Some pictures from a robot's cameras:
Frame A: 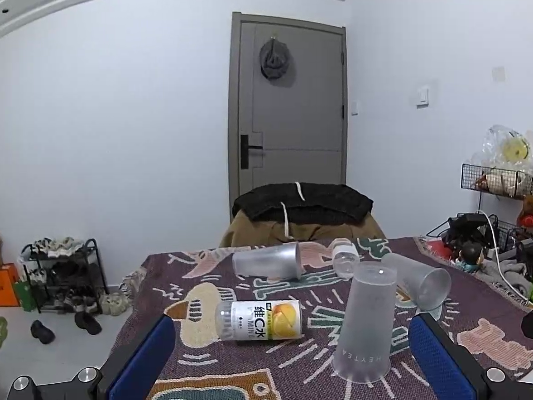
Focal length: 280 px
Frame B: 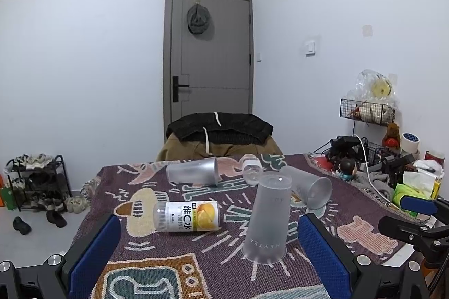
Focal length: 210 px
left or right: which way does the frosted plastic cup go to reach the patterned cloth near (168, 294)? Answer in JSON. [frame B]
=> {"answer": "left"}
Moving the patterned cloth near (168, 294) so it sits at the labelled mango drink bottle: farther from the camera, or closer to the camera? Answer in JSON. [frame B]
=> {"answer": "farther"}
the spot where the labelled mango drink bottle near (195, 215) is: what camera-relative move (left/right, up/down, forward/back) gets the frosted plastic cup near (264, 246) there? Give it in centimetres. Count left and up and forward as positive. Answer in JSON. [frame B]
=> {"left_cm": 11.8, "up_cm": 3.8, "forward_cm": 7.1}
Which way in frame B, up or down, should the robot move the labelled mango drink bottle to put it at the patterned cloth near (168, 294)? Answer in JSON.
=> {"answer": "down"}
